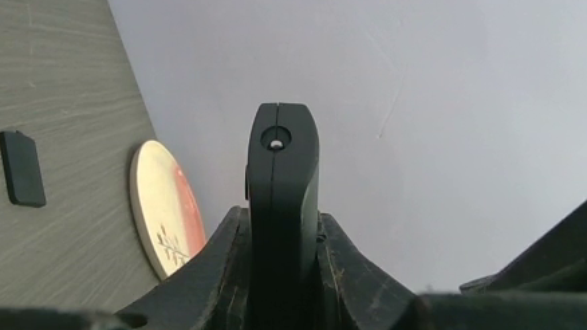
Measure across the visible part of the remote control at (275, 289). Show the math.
Real size: about 1.0 cm
Endpoints: (251, 289), (312, 289)
Size in the image = 312 - 251 = 61 px
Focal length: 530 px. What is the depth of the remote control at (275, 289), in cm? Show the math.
Depth = focal length * real size / size in the image = 530 * 1.0 / 61 = 8.7 cm
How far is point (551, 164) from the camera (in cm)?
78.2
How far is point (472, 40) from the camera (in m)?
0.758
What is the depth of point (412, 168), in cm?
78.7
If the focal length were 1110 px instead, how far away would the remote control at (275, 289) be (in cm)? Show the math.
Depth = focal length * real size / size in the image = 1110 * 1.0 / 61 = 18.2 cm
